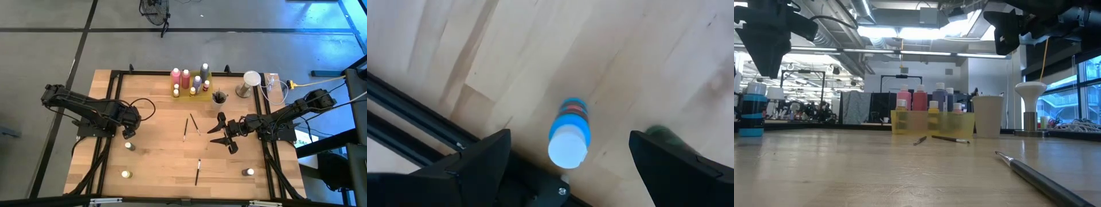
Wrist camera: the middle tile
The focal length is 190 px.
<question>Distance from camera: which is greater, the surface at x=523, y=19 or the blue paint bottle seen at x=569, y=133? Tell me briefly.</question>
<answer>The surface at x=523, y=19 is more distant.</answer>
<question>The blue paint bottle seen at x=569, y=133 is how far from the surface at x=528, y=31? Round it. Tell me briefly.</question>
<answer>13 cm</answer>
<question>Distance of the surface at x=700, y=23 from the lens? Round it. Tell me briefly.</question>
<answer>18 cm from the camera.</answer>
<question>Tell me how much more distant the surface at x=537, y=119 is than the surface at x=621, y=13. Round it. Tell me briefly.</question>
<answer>Estimated 4 cm.</answer>
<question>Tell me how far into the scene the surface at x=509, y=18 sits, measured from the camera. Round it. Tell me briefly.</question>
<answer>21 cm, roughly.</answer>
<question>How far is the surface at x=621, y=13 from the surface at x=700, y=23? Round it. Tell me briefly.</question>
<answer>I'd say 8 cm.</answer>
